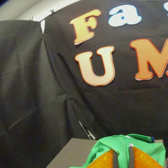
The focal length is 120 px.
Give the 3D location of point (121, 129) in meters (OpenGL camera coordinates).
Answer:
(0.324, -0.471, -0.934)

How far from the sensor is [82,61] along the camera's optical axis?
936 millimetres

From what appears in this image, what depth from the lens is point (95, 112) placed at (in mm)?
1055

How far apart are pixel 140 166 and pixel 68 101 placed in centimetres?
101.3

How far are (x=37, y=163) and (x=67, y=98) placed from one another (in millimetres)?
734

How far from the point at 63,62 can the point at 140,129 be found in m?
0.960

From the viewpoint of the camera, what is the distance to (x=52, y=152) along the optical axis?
33.40 inches

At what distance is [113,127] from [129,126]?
15.4 cm

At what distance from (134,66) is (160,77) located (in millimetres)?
197

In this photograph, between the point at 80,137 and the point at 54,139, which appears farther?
the point at 80,137

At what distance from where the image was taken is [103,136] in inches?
43.48

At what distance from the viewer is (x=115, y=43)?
2.523 feet

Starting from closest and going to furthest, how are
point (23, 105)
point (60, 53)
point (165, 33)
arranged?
point (165, 33) < point (23, 105) < point (60, 53)

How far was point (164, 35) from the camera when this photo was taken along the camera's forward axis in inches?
22.81

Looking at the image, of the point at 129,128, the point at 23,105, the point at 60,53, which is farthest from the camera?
the point at 60,53

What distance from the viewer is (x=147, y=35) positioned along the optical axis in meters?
0.640

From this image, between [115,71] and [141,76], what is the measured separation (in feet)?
0.626

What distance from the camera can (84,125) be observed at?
44.44 inches

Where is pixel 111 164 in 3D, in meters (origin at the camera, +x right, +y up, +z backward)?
(0.019, -0.083, -0.079)

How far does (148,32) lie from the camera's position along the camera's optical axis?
63.2 centimetres

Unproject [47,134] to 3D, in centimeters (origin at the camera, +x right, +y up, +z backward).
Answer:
(-34.1, -44.6, -87.2)

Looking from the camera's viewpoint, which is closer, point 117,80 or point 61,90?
point 117,80

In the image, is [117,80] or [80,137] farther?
[80,137]
